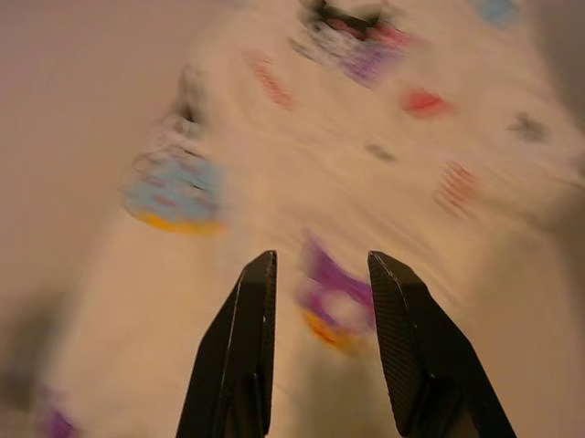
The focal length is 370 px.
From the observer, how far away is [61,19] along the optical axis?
2.738 feet

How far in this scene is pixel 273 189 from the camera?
40.5 centimetres

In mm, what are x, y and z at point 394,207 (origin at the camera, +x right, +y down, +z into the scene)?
(109, -10, 403)

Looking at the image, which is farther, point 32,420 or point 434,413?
point 32,420

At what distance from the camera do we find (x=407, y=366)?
7.9 centimetres

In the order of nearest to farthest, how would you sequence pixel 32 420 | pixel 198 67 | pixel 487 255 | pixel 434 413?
1. pixel 434 413
2. pixel 32 420
3. pixel 487 255
4. pixel 198 67

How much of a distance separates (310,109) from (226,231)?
11.36 inches

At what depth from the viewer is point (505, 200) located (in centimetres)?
41.8

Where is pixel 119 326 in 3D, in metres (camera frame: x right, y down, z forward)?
(-0.175, 0.110, 0.377)

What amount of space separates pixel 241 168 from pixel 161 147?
0.125 m

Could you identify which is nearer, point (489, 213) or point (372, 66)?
point (489, 213)

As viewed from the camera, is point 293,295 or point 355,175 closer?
point 293,295

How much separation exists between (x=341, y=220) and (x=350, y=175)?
0.058 meters

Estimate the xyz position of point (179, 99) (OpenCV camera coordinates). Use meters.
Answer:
(-0.176, -0.182, 0.578)

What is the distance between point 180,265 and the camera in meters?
0.424

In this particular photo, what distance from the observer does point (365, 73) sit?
2.161 feet

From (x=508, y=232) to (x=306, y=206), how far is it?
227mm

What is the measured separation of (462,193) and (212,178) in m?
0.305

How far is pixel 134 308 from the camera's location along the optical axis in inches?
15.33

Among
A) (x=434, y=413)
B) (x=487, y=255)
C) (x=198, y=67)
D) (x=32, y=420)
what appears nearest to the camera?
(x=434, y=413)

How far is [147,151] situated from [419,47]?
518 millimetres

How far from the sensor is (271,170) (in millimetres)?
417

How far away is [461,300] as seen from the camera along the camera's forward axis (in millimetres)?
371
